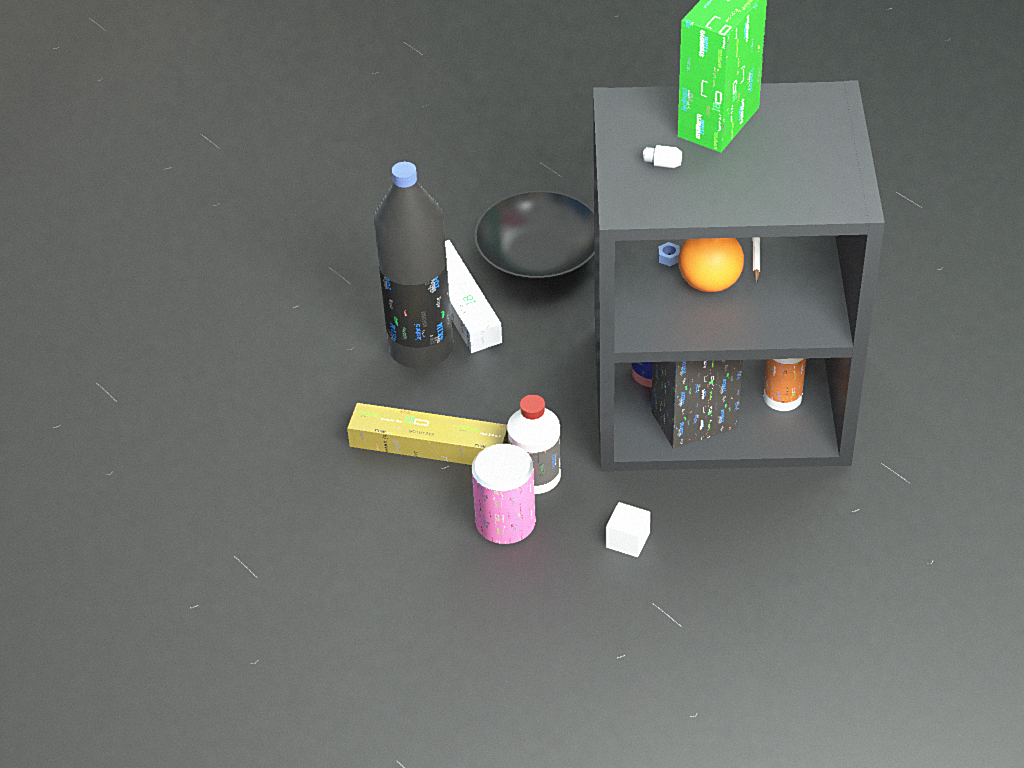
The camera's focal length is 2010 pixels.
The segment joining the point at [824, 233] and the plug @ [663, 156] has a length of 0.20 m.
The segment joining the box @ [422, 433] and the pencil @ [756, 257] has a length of 0.47 m.
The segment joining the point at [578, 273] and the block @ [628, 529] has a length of 0.49 m.
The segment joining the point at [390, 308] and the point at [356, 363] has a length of 0.11 m.
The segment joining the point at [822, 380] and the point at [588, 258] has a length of 0.37 m.
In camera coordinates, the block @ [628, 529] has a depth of 2.43 m.
